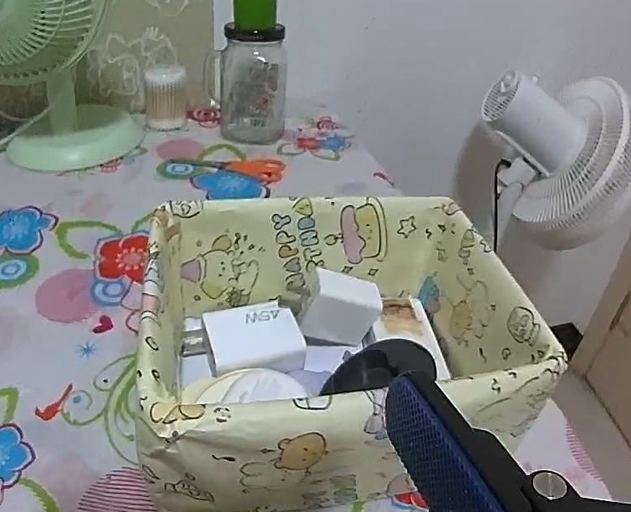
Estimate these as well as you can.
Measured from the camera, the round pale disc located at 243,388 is 10.2in away.
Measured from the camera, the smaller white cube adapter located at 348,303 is 12.5in away.
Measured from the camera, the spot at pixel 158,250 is 10.2in away.
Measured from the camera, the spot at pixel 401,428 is 4.5in away.
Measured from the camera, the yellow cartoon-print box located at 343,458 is 8.1in away.
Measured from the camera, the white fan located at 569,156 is 27.9in away.
